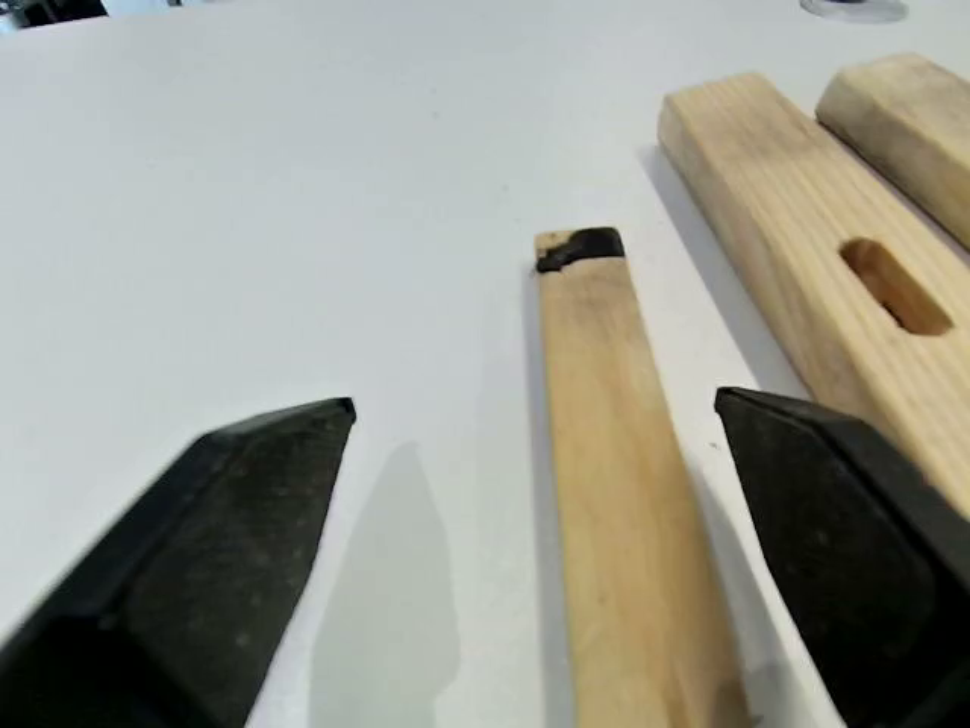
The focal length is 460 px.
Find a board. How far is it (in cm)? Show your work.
Pixel: (857, 288)
Edges: (780, 344), (911, 213)
Span in pixels = √((911 − 780)² + (344 − 213)²) = 185 px
Physical span ≈ 5.0 cm
Depth = focal length × physical span ÷ span in pixels = 460 × 5.0 ÷ 185 = 12.4 cm
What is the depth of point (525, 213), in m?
0.18
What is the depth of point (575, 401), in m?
0.11
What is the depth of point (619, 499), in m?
0.10
